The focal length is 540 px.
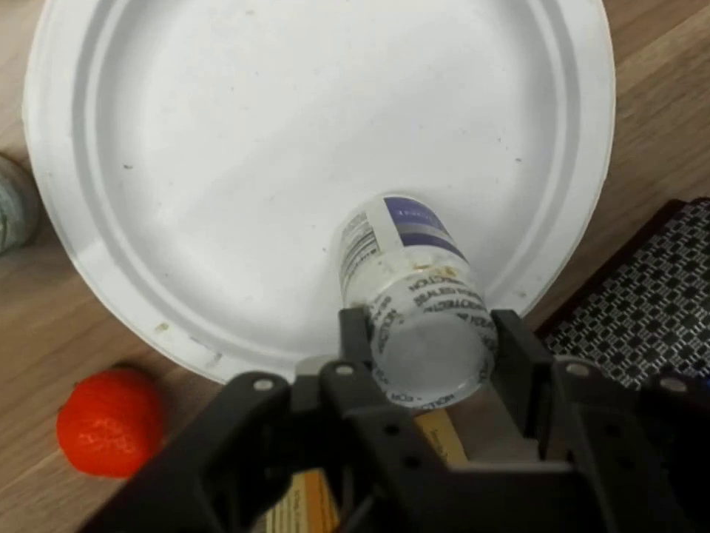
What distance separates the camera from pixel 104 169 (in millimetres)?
204

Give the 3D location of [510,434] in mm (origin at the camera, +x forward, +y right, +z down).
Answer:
(283, 80, 87)

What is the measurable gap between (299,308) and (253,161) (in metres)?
0.068

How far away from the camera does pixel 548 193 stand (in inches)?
8.95

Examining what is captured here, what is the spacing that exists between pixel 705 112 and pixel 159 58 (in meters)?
0.223

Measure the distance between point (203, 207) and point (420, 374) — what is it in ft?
0.394

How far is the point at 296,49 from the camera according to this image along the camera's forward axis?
8.17 inches

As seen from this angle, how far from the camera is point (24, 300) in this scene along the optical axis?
0.756 feet

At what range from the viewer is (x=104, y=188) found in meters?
0.206

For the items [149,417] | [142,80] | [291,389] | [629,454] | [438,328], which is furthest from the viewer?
[149,417]

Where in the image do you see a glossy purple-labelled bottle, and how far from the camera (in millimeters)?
[406,255], 170 millimeters

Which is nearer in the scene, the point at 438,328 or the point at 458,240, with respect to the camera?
the point at 438,328

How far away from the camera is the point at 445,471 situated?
87mm

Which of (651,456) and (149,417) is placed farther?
(149,417)

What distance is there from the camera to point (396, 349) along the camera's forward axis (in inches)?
6.06

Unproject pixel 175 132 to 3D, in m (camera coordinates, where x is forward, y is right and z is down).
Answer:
(0.213, -0.071, -0.053)

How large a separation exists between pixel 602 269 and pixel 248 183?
0.531 ft

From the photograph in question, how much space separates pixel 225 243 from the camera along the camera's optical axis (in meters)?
0.231
